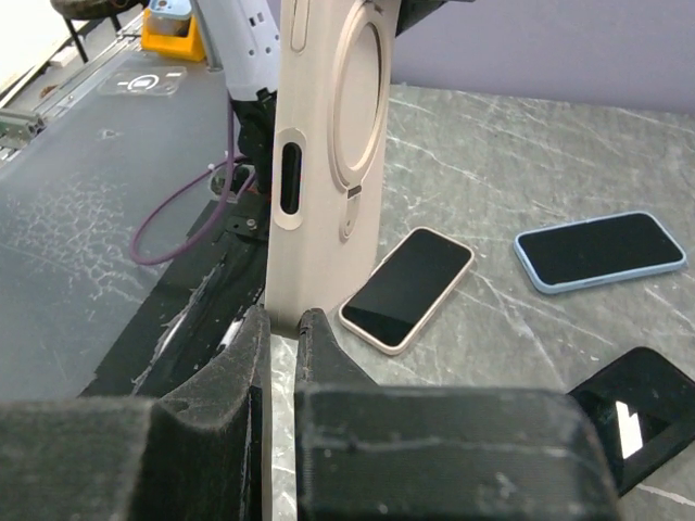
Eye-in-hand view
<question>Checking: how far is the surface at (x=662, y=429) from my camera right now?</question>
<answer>15.0 inches from the camera.</answer>
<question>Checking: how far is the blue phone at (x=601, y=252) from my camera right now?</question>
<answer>19.4 inches from the camera.</answer>
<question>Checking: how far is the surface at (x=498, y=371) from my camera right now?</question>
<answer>17.0 inches from the camera.</answer>
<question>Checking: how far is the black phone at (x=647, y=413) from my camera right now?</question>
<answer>15.3 inches from the camera.</answer>
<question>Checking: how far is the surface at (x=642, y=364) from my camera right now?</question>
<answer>16.4 inches from the camera.</answer>
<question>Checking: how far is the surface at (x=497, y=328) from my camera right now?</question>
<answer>18.1 inches from the camera.</answer>
